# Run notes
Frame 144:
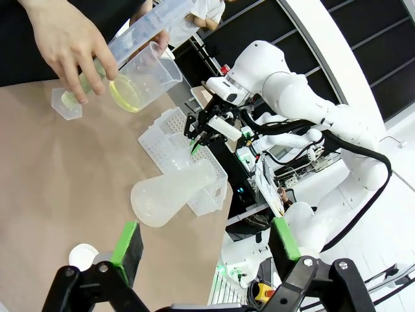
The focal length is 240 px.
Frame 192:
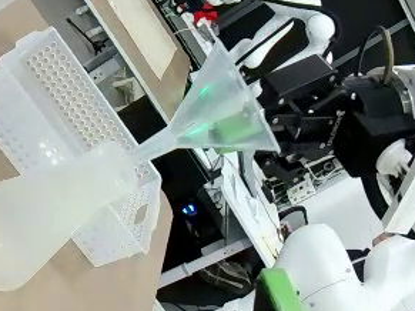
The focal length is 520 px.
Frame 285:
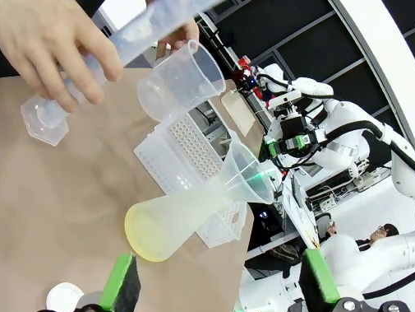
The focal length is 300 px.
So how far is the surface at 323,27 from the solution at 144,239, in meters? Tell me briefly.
approx 4.28 m
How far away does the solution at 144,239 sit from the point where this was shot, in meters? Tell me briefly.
It's roughly 0.43 m from the lens.
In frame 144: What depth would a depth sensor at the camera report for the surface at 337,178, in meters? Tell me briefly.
3.87 m, roughly.
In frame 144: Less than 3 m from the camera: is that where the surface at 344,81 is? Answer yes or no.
no
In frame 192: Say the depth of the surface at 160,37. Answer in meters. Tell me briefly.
Estimated at 2.27 m.
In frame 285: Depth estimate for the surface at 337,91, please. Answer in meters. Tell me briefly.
That's 4.05 m.
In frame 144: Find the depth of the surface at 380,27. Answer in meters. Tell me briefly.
It's about 3.04 m away.
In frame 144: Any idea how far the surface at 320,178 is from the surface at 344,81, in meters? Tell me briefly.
Roughly 1.91 m.
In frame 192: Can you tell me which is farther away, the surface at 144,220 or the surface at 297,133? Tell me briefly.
I'd go with the surface at 144,220.
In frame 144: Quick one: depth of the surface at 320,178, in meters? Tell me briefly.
Roughly 4.20 m.
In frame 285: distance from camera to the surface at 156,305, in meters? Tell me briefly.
The depth is 0.40 m.
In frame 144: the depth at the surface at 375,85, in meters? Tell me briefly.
The surface at 375,85 sits about 3.55 m away.
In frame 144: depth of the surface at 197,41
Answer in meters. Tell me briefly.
Its depth is about 3.99 m.
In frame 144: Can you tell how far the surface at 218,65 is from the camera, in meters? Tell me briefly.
Somewhere near 4.16 m.
